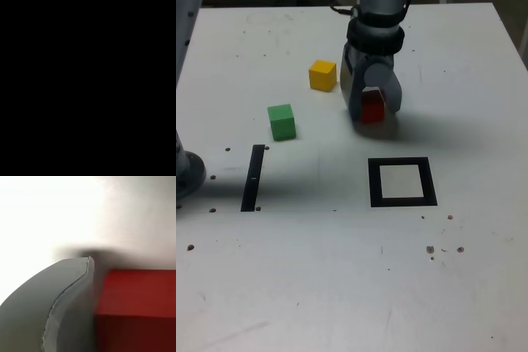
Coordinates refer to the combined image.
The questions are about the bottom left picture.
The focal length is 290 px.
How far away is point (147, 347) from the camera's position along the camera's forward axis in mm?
117

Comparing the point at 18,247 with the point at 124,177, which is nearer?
the point at 124,177

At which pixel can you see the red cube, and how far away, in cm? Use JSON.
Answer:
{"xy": [145, 322], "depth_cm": 11.3}

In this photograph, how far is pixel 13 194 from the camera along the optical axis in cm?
14.1

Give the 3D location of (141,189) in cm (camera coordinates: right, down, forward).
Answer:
(2.3, -3.2, 12.9)

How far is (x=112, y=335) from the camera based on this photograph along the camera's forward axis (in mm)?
119

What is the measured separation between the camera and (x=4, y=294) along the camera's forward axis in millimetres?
171

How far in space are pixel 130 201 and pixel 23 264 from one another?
0.07 m

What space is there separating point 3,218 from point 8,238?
10 millimetres

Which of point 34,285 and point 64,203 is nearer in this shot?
point 34,285

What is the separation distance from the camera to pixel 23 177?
5.37 inches

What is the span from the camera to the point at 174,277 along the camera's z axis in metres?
0.14

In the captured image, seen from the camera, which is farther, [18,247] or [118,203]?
[18,247]

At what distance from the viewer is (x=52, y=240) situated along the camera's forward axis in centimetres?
14.8

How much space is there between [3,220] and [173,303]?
0.09 meters

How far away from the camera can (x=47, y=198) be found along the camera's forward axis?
0.455 feet

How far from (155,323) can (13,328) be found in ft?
0.18

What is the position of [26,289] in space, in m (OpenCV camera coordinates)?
(-0.021, 0.009, 0.098)
